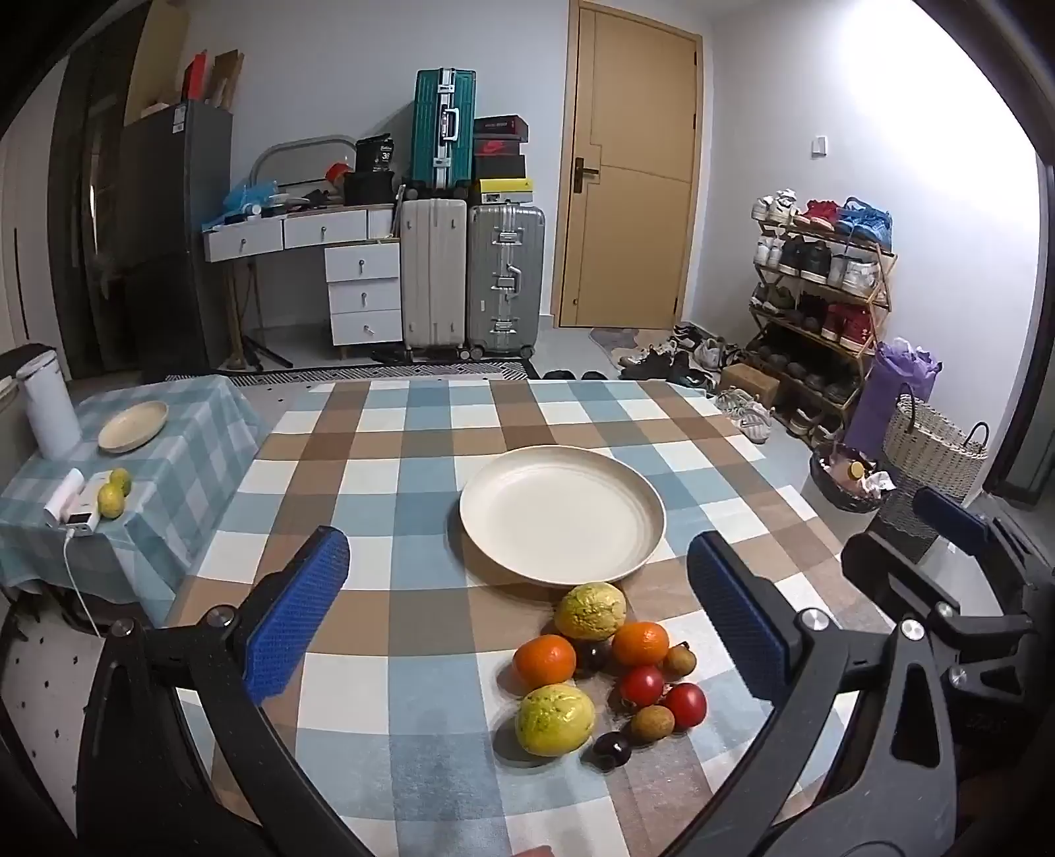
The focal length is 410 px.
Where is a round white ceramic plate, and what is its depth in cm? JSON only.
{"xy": [566, 516], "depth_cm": 46.3}
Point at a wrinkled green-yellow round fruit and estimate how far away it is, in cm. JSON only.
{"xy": [554, 718], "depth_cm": 21.1}
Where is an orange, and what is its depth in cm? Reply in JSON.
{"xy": [544, 662], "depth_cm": 25.9}
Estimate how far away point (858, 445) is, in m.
1.237
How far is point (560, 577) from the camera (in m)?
0.382
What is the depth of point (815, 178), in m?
1.553
